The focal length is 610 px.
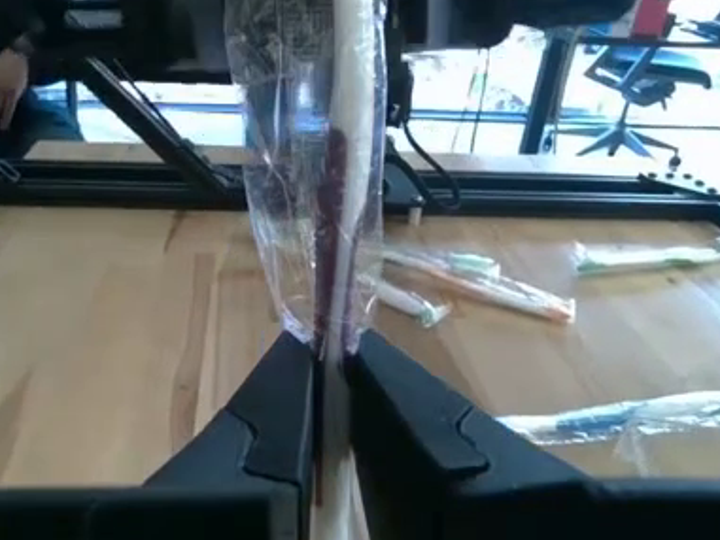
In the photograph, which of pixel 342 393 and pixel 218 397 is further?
pixel 218 397

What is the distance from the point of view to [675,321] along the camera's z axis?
0.483 meters

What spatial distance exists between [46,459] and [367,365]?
0.893ft

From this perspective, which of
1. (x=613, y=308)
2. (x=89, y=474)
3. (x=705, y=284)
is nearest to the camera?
(x=89, y=474)

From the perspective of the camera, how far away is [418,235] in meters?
0.559

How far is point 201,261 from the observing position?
47.9 centimetres

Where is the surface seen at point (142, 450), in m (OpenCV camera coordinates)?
(-0.114, 0.094, 0.310)

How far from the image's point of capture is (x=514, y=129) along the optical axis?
2971 millimetres

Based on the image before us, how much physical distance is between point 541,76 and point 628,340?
2.288 metres

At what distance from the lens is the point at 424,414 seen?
0.075 meters

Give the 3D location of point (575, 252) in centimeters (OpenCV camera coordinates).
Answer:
(18.4, -1.6, 56.2)

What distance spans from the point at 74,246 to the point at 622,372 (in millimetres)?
413

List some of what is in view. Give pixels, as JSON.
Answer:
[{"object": "clear-wrapped toothbrush", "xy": [320, 153]}]

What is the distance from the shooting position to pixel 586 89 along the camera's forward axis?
3082 mm

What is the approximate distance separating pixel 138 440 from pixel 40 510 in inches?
12.13

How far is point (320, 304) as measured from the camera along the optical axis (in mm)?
94

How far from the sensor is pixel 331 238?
0.091 m

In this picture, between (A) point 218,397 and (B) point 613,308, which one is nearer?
(A) point 218,397
